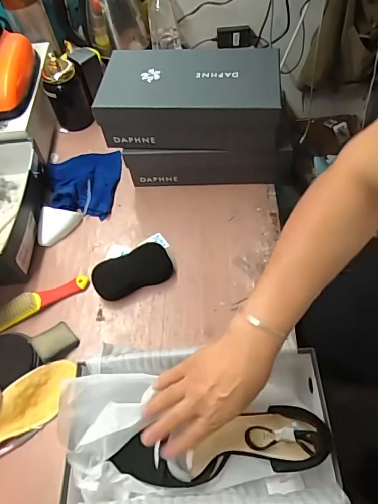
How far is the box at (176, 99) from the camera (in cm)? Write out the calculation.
Edges: (94, 100), (281, 99)
Real size ≈ 32.9 cm
Apparent size = √((281 - 94)² + (100 - 99)²) = 187 px
Focal length ≈ 400 px
Depth = focal length × real size / apparent size = 400 × 32.9 / 187 = 70.4 cm
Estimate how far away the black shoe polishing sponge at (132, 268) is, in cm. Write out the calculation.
Edges: (94, 288), (169, 256)
Real size ≈ 13.6 cm
Apparent size = √((169 - 94)² + (288 - 256)²) = 82 px
Depth = focal length × real size / apparent size = 400 × 13.6 / 82 = 66.3 cm
